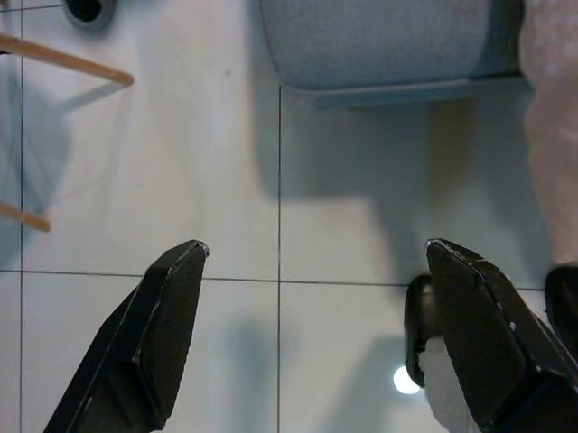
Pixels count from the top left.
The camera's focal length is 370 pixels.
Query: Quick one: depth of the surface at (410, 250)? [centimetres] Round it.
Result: about 65 cm
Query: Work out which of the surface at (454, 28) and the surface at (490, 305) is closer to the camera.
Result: the surface at (490, 305)
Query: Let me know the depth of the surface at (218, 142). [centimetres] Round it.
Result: about 71 cm
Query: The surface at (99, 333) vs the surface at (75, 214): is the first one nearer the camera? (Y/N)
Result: Y
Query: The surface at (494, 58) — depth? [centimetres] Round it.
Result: about 31 cm
